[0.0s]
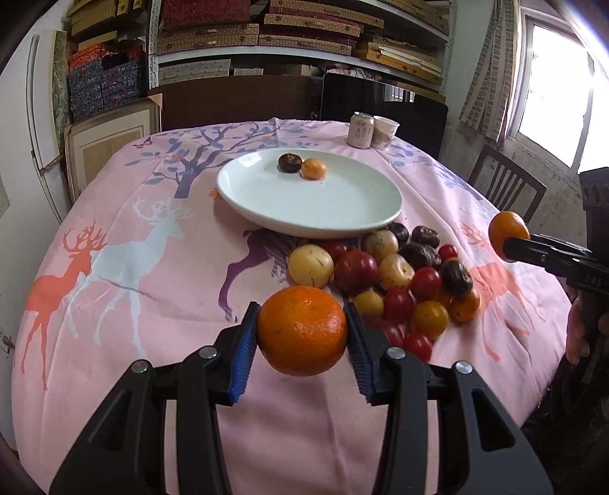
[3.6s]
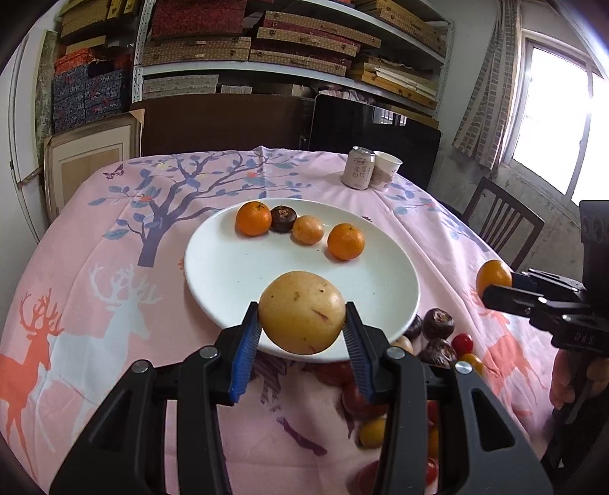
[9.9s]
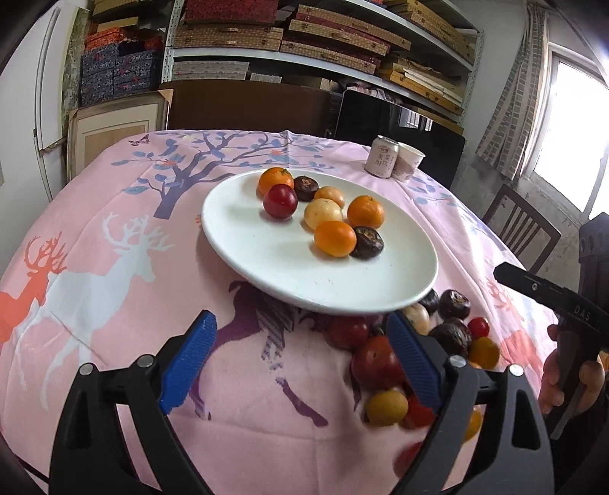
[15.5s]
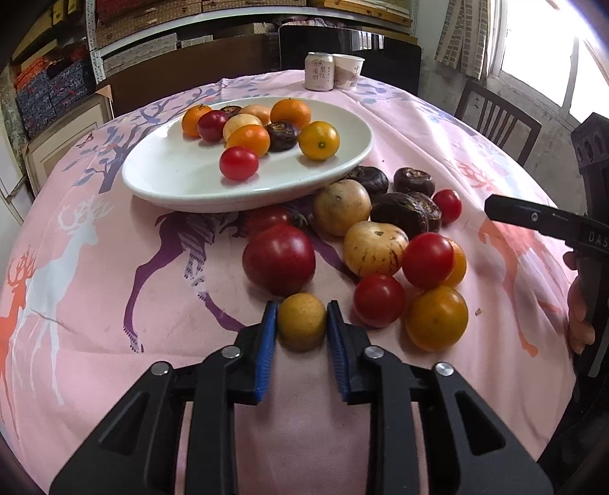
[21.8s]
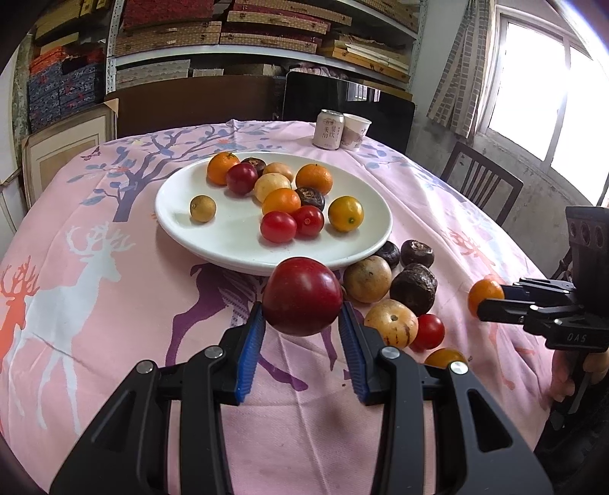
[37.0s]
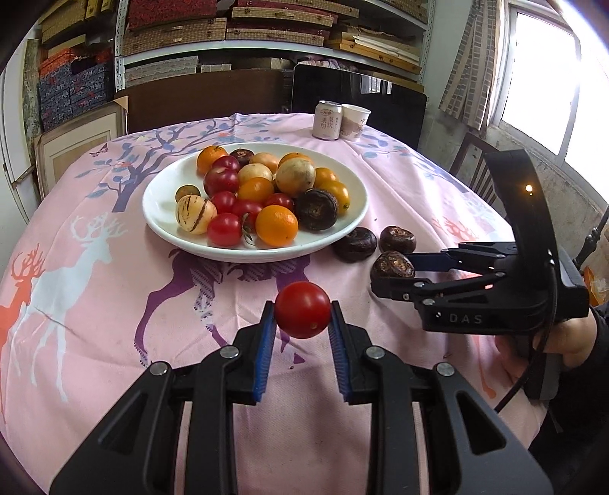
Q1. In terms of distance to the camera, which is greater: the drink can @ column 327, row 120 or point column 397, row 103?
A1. Point column 397, row 103.

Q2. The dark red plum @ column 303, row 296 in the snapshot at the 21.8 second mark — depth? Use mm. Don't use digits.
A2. One hundred two millimetres.

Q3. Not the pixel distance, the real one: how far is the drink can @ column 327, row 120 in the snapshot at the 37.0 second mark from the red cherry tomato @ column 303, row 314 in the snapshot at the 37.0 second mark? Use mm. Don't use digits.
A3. Four hundred eighty-seven millimetres.

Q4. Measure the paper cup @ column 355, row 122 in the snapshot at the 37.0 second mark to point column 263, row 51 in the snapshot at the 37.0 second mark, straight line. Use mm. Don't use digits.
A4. Nine hundred thirty-two millimetres.

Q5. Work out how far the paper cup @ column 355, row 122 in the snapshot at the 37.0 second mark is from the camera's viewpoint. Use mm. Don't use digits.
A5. Four hundred eighty millimetres.

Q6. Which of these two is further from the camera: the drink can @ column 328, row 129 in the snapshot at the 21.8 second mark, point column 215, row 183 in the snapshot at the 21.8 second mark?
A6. The drink can @ column 328, row 129 in the snapshot at the 21.8 second mark.

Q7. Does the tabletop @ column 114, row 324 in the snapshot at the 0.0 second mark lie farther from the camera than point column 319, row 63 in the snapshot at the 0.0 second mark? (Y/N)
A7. N.

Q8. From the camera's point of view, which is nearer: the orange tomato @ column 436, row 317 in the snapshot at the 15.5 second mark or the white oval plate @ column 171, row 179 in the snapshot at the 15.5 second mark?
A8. The orange tomato.

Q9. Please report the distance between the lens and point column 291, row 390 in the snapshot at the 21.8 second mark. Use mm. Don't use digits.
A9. One hundred thirty-one millimetres.

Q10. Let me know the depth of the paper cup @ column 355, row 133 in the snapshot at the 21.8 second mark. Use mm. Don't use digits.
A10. Four hundred ninety-eight millimetres.

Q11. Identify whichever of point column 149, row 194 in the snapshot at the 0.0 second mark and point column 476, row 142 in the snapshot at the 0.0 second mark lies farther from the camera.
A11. Point column 476, row 142 in the snapshot at the 0.0 second mark.

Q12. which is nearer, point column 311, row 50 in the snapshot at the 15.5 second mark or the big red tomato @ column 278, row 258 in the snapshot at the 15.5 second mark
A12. The big red tomato @ column 278, row 258 in the snapshot at the 15.5 second mark.

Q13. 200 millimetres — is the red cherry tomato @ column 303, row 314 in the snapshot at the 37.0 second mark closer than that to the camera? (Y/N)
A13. Y.

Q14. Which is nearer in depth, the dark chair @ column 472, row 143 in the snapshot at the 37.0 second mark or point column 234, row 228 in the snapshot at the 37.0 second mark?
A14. Point column 234, row 228 in the snapshot at the 37.0 second mark.

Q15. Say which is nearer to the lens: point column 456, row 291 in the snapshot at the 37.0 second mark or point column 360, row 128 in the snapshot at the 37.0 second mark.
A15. Point column 456, row 291 in the snapshot at the 37.0 second mark.

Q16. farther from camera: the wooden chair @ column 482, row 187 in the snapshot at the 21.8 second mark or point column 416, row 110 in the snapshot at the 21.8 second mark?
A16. Point column 416, row 110 in the snapshot at the 21.8 second mark.

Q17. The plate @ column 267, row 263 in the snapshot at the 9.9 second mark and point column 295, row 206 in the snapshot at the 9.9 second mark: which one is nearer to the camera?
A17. The plate @ column 267, row 263 in the snapshot at the 9.9 second mark.

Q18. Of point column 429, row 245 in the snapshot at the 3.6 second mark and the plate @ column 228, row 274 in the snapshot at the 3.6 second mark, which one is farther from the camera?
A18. Point column 429, row 245 in the snapshot at the 3.6 second mark.

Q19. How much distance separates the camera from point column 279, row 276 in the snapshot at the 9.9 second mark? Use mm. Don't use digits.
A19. One hundred ninety-six millimetres.

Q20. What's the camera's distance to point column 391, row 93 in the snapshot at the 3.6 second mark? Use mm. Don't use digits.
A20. One thousand one hundred forty-seven millimetres.

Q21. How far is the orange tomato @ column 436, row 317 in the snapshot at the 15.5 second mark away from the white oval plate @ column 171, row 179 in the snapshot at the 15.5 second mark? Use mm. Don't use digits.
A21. Two hundred thirty-five millimetres.

